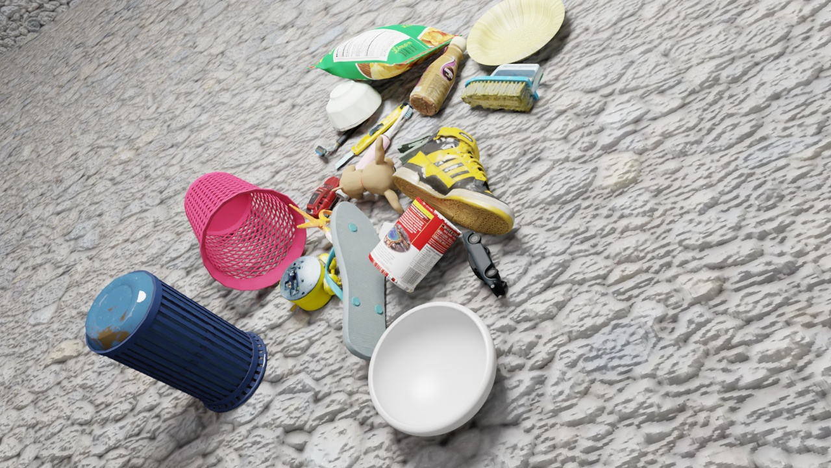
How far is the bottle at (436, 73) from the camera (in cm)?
111.9
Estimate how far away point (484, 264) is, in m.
0.833
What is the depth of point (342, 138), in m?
1.180
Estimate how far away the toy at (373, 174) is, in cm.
103.1
